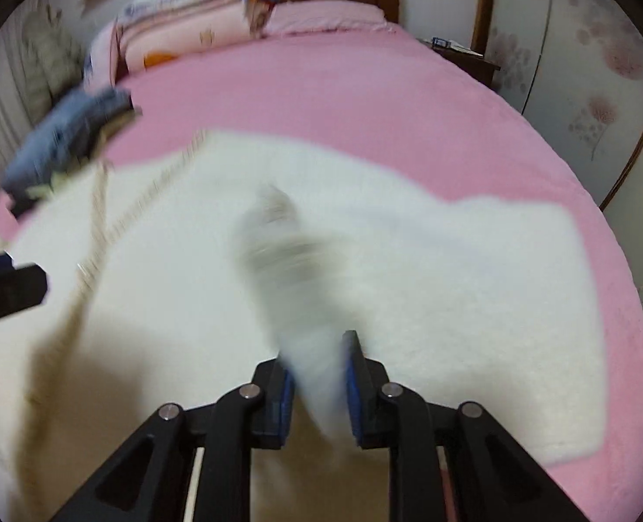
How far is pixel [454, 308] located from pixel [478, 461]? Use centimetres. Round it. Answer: 10 centimetres
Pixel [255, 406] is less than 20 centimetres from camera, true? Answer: yes
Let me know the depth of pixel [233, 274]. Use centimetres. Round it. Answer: 16 centimetres
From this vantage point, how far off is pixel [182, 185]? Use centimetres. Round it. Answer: 23 centimetres
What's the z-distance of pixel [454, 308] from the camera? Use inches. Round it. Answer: 5 inches
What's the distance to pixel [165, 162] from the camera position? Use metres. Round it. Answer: 0.26 metres
